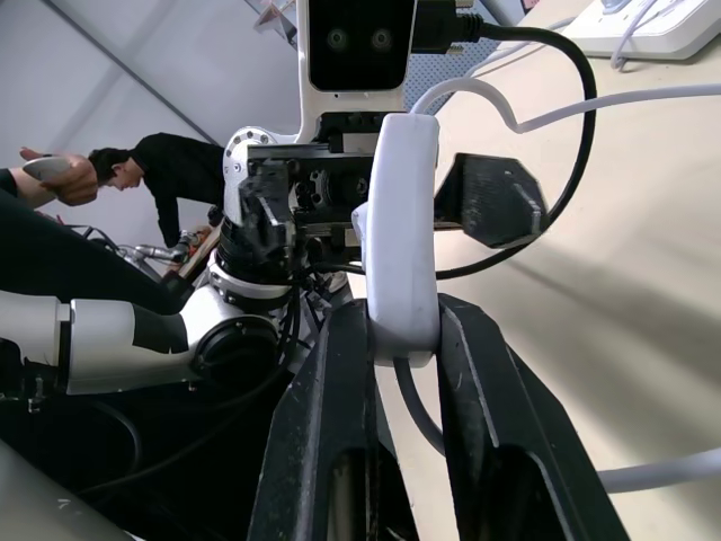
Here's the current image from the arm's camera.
From the camera, how far is the switch near x=403, y=225? Say it as you would aloud.
=> Four inches
